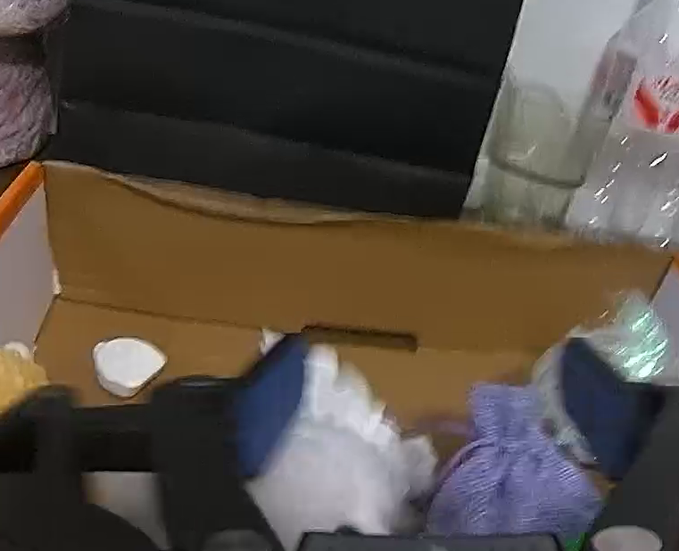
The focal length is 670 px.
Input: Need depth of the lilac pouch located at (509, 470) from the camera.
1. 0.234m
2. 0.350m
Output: 1
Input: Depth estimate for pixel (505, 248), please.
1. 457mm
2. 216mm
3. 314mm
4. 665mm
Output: 3
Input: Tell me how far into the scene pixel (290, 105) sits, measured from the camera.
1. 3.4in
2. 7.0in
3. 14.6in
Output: 3
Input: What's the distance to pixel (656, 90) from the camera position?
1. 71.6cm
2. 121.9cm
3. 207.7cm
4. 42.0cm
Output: 4
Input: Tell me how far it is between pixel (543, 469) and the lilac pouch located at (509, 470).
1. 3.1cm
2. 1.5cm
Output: 2
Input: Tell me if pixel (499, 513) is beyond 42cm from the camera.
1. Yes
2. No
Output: 2
